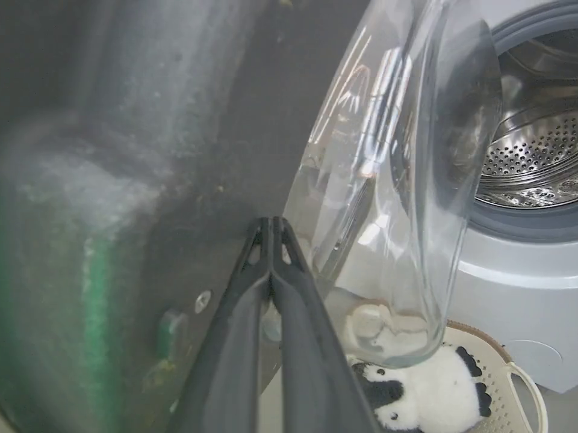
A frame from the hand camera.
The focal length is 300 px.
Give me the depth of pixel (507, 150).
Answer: around 74.0 centimeters
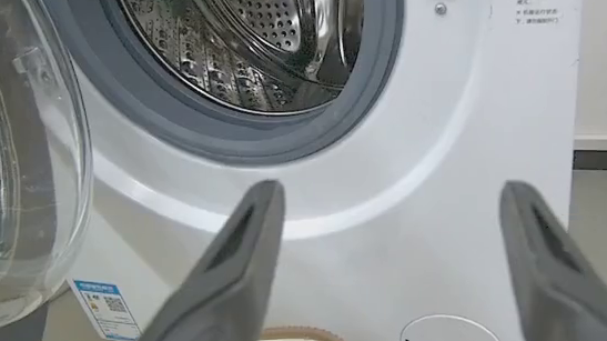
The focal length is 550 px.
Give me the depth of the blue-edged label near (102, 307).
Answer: around 76.9 centimeters
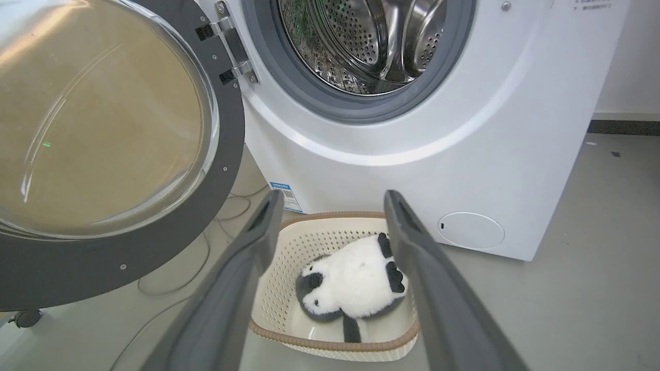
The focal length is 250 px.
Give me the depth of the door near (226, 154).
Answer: around 48.4 centimeters
